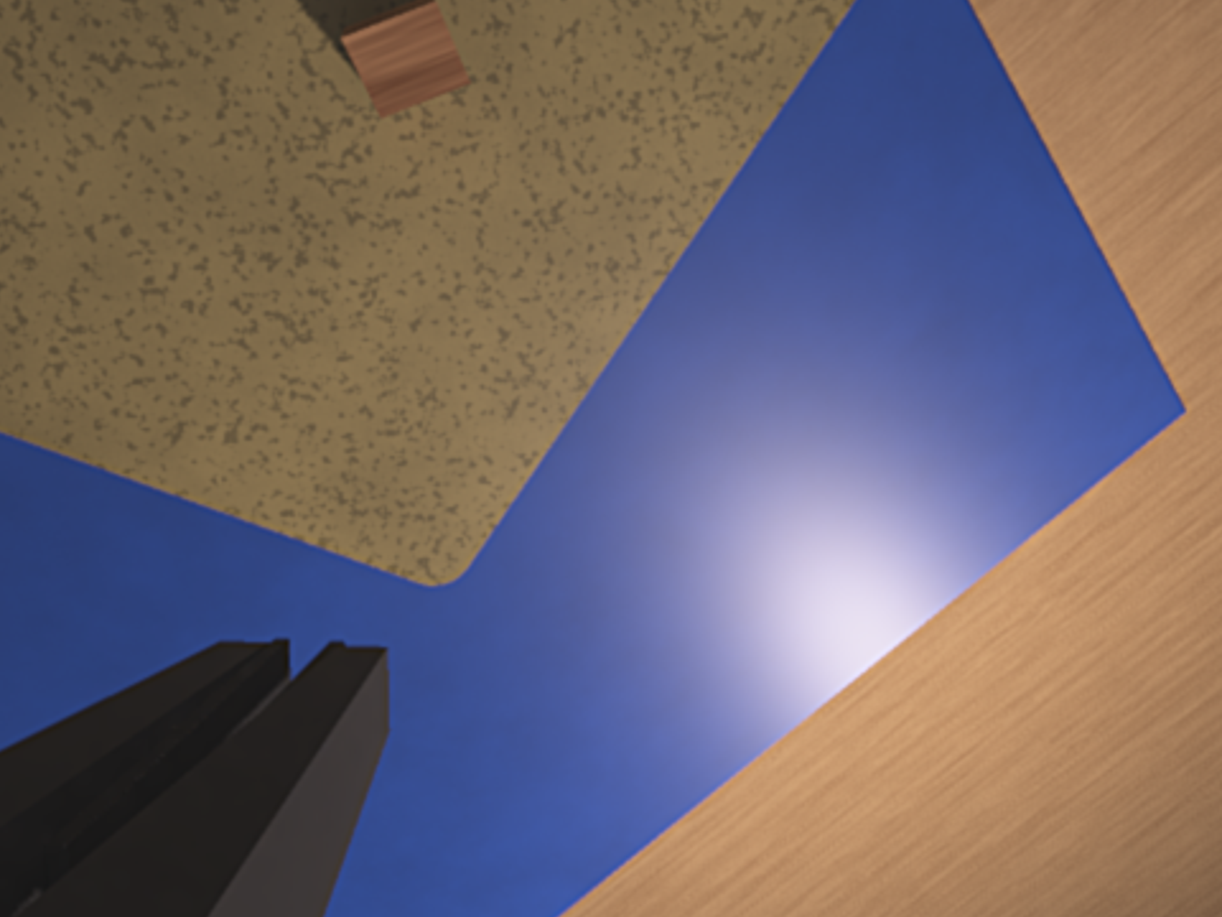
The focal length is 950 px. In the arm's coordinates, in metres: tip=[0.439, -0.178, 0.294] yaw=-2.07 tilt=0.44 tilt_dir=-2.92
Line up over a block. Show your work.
Block: at (406, 57)
Where the gripper would land: (351, 168)
Error right in the picture ≈ 0.023 m
Error up in the picture ≈ 0.041 m
Picture right, in the arm's axes = (cos(yaw), sin(yaw)) = (cos(-2.07), sin(-2.07)) = (-0.479, -0.878)
Picture up, in the arm's axes = (-sin(yaw), cos(yaw)) = (0.878, -0.479)
Move = error right × picture right + error up × picture up = 0.023 × (-0.479, -0.878) + 0.041 × (0.878, -0.479) = (0.025, -0.040) m
New position = tip + move = (0.439, -0.178) + (0.025, -0.040) = (0.464, -0.218) m
Length of the move = √(0.025² + (-0.040)²) = 0.047 m
Lined up already (within 0.02 m)? 0.047 ≥ 0.02, so no
